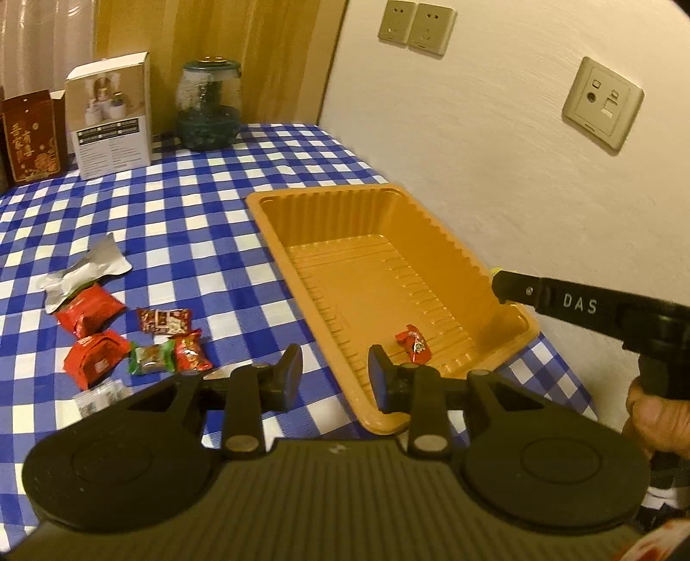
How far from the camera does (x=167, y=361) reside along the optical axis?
231mm

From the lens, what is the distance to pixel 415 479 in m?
0.050

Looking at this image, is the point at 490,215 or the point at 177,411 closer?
the point at 177,411

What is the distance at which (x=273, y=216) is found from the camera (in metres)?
0.347

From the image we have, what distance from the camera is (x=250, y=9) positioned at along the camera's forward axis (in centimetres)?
44.7

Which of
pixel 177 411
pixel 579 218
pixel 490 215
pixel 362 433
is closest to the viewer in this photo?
pixel 177 411

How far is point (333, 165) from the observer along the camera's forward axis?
56.7 centimetres

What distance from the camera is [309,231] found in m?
0.381

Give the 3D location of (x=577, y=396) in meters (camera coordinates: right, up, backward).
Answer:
(0.297, -0.152, -0.292)

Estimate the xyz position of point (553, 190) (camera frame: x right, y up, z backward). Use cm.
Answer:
(26.2, 10.0, -31.5)

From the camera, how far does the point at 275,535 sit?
0.037 metres

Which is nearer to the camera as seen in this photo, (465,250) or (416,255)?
(465,250)

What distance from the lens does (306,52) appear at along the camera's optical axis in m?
0.572

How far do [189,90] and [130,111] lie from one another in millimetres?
106

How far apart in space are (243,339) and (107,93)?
419 millimetres

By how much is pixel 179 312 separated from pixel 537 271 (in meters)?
0.418

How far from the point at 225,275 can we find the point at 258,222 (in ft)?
0.239

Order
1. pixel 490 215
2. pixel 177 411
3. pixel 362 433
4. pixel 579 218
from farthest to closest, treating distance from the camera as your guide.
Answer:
pixel 490 215 → pixel 579 218 → pixel 362 433 → pixel 177 411

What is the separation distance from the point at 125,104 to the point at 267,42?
31.9 centimetres

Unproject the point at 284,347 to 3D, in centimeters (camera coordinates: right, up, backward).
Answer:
(-4.6, -6.7, -28.1)

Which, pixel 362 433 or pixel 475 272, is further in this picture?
pixel 475 272

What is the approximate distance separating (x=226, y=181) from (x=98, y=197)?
0.206m

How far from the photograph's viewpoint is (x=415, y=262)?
0.394m
